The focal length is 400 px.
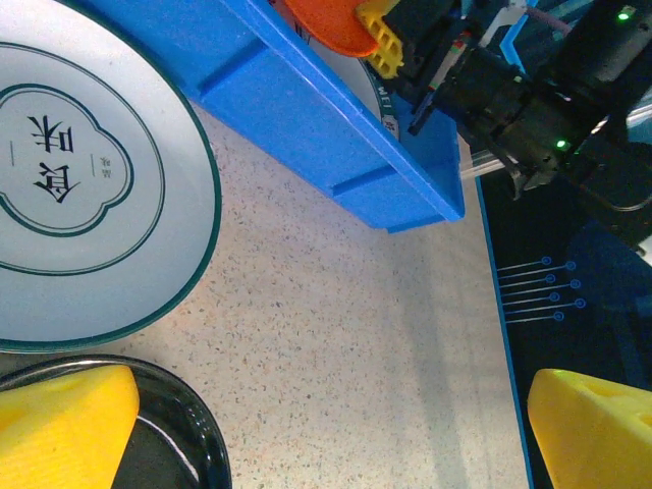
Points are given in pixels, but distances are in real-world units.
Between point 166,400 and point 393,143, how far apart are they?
0.22 metres

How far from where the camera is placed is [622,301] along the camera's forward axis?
684 mm

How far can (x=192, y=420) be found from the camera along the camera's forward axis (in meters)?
0.21

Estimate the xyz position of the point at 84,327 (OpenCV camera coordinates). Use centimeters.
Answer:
(-11.1, 3.8, 18.1)

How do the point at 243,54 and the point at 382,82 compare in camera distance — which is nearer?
the point at 243,54

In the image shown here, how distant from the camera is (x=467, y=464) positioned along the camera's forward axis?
48.6 cm

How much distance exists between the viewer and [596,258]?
72.7 centimetres

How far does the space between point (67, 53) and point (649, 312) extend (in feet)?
2.77

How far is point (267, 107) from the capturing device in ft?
0.91

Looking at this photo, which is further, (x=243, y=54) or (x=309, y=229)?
(x=309, y=229)

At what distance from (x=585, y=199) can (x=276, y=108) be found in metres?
0.23

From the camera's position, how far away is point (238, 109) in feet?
0.93

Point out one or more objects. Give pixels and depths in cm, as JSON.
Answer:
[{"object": "glossy black plate", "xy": [178, 439], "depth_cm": 20.3}, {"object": "white green-rimmed plate", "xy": [83, 183], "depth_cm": 20.7}]

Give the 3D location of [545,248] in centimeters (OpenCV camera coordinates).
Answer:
(43.9, 0.8, 78.8)

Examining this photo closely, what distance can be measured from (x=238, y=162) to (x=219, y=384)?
0.527ft

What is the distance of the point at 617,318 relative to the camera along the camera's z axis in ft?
2.24

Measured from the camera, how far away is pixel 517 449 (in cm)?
64.3

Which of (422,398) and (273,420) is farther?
(422,398)
